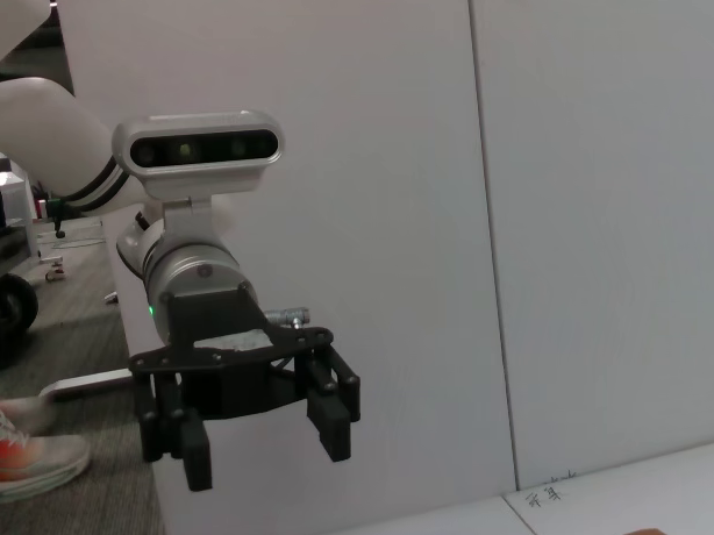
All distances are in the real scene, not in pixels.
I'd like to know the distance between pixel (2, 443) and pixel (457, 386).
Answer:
About 153.9 cm.
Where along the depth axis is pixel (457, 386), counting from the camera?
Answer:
About 80.0 cm.
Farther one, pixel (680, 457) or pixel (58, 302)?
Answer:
Pixel (58, 302).
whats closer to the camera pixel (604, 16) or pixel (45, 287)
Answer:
Pixel (604, 16).
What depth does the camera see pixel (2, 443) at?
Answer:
About 188.0 cm.
